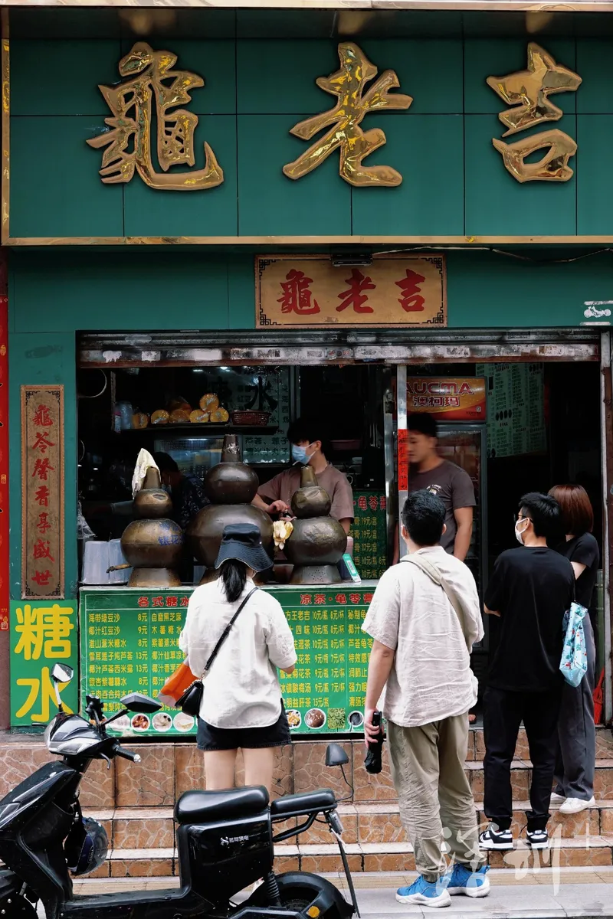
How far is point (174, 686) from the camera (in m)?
6.40
